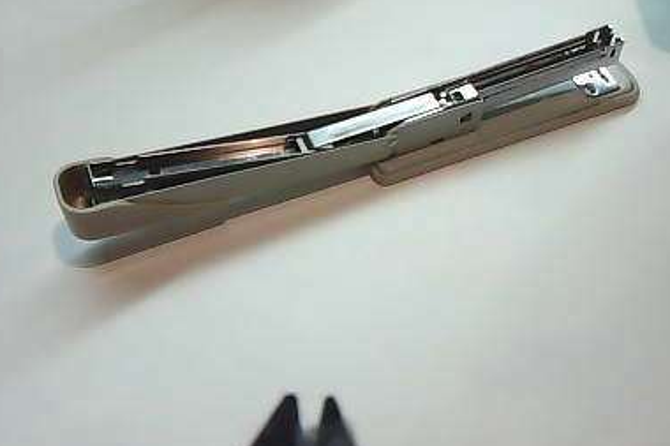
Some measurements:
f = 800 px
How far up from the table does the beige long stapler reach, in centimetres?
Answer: About 4.2 cm.
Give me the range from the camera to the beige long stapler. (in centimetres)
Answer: About 37.8 cm.
